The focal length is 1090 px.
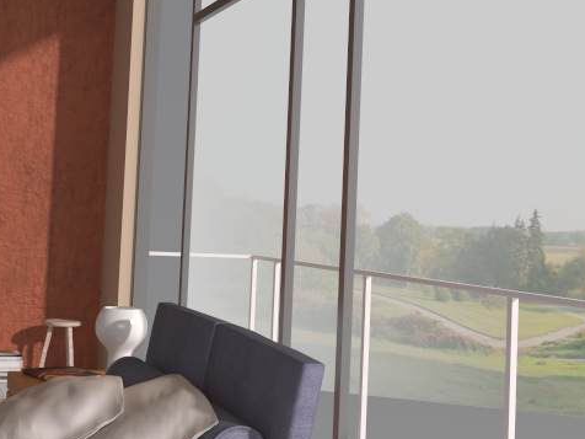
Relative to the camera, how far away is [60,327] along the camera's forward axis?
7.25m

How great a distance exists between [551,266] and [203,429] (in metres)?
20.2

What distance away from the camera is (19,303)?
7149mm

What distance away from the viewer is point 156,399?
3272mm

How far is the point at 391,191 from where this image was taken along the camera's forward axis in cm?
2361

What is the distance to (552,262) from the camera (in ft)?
73.8

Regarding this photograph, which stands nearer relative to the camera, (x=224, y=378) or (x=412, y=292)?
(x=224, y=378)

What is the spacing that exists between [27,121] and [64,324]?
1.37 metres

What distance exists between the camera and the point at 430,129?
23.4 meters

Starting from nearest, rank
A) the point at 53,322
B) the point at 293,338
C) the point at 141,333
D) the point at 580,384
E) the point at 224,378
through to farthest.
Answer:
the point at 224,378 → the point at 141,333 → the point at 53,322 → the point at 580,384 → the point at 293,338

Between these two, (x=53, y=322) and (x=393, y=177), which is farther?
(x=393, y=177)

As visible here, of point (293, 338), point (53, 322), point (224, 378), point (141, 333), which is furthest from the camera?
point (293, 338)

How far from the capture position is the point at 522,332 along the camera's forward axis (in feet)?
74.4

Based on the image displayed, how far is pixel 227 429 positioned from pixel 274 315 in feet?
12.2

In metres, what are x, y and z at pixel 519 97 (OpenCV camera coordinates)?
(4.73, -2.54, 22.75)

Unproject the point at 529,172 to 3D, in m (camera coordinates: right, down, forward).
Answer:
(4.89, -0.97, 22.68)

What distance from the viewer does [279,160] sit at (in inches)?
963

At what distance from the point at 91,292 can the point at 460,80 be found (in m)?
16.9

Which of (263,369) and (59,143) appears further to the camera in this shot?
(59,143)

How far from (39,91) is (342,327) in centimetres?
400

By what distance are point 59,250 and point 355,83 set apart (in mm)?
3886

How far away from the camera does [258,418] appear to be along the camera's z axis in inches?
124

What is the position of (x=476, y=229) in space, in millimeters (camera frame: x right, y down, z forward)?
(3848, 196, 23024)
